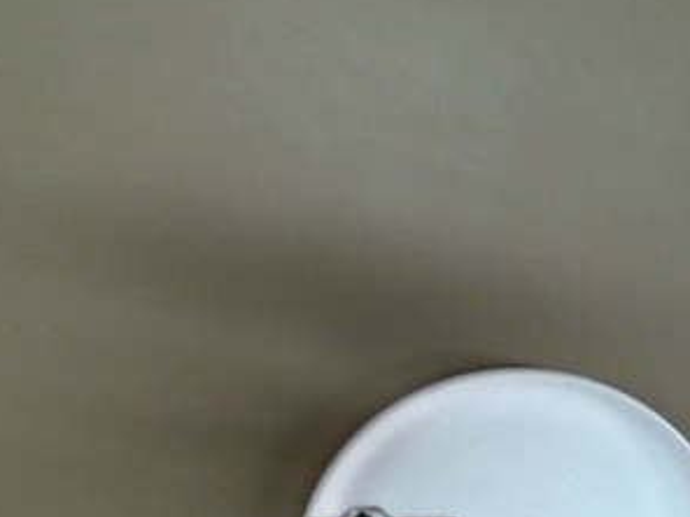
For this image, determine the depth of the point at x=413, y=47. 36.8 cm.
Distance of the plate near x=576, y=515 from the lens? 38.4 cm.
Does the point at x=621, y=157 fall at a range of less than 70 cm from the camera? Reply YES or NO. YES.
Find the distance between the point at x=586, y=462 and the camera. 38.1 cm.
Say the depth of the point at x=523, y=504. 38.3 cm.
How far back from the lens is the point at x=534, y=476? 38.2 cm.
